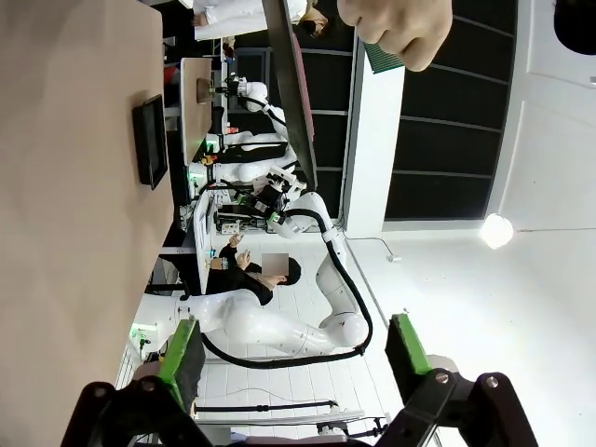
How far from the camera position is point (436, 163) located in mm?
5128

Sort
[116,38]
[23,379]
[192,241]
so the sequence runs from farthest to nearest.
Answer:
[192,241] > [116,38] > [23,379]

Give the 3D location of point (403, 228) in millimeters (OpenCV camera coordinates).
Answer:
(1811, 1, 5567)

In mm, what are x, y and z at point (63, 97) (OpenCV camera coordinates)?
(-288, -162, 322)

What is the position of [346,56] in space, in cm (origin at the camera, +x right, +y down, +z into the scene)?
(67.8, -236.5, 418.9)

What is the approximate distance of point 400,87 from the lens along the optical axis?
4.286 m

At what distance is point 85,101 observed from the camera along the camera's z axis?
1.257 ft

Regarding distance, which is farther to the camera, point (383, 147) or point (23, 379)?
point (383, 147)

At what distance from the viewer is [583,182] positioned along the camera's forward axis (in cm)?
332.2

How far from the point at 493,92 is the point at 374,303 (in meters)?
3.885

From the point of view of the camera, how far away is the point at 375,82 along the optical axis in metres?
4.227

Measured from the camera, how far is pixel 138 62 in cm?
58.1

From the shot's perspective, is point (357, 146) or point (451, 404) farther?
point (357, 146)

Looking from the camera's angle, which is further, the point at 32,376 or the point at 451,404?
the point at 32,376

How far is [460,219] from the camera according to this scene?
576.3 cm

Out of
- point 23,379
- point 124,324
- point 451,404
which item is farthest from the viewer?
point 124,324

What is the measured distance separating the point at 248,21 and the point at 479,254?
4.798 metres

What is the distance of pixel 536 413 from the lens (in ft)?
7.837

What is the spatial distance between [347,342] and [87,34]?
96.5 centimetres

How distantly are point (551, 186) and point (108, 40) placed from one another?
5376 millimetres

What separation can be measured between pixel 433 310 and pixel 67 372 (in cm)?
410.1

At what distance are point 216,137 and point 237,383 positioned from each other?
225.2cm

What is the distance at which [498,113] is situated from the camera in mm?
4719
